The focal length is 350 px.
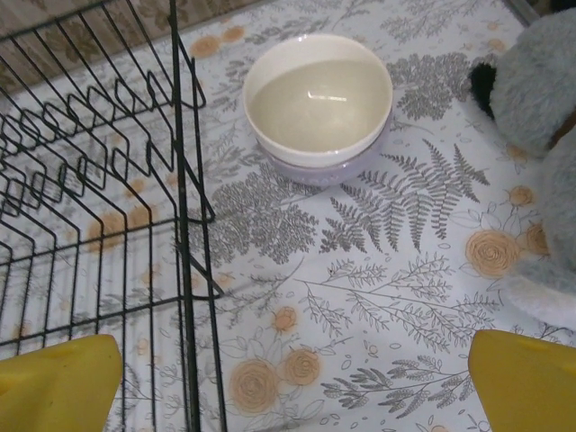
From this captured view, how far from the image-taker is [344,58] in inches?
11.38

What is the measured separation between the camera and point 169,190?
0.37m

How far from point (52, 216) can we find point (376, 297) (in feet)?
1.18

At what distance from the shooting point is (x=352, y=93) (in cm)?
30.1

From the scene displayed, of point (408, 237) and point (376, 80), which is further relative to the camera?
point (408, 237)

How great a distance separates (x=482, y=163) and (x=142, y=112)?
1.241 feet

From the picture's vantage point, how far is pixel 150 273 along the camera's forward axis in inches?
13.17

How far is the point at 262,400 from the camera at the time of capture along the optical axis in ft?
0.88

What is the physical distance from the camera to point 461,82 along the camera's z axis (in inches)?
13.76

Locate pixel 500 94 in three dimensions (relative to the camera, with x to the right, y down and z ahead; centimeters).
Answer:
(17.2, -10.0, 28.5)

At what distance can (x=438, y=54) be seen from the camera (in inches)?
14.57

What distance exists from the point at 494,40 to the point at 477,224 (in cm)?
21.1

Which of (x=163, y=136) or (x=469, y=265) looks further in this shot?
(x=163, y=136)

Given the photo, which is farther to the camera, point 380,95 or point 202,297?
point 202,297

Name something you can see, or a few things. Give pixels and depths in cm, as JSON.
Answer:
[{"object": "lilac bowl", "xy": [323, 172], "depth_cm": 26.6}, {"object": "grey-white soft toy", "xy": [536, 86], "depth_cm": 25.3}, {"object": "cream bowl", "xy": [319, 104], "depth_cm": 31.5}]

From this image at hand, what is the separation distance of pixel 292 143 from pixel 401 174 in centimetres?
10.3

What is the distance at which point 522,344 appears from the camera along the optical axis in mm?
81

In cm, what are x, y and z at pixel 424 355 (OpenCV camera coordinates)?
(9.9, 10.4, 25.8)
